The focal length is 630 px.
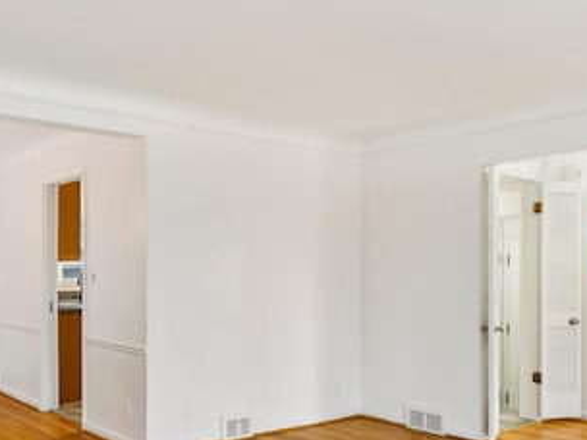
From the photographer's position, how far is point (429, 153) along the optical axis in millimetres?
5759

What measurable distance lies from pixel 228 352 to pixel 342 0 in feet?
9.50

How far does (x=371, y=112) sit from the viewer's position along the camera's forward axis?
5163 mm

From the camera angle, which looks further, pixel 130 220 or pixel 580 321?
pixel 580 321

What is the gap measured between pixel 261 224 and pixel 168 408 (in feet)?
5.58

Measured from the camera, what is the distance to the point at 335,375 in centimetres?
584

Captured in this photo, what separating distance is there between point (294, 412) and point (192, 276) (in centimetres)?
161

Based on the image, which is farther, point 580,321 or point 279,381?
point 580,321

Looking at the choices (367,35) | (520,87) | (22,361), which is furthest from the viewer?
(22,361)

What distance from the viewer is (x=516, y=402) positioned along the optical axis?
647cm

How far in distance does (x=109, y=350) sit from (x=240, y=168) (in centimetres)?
182

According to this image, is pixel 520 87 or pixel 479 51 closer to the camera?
pixel 479 51

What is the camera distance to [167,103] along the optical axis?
14.9 feet

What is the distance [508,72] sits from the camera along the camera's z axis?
14.0 feet

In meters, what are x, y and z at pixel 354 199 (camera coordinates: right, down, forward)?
(0.53, -0.17, 6.16)

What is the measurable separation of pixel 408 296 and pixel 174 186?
2342 millimetres

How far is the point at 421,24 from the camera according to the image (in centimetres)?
340

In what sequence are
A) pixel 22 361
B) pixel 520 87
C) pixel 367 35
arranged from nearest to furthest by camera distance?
pixel 367 35
pixel 520 87
pixel 22 361

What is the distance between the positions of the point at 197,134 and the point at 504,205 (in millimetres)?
3314

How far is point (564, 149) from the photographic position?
4977mm

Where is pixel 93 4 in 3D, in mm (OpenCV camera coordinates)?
(-926, -987, 2905)

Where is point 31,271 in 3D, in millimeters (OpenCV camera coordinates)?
(-2598, 497, 5941)

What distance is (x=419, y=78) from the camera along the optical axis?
430 centimetres
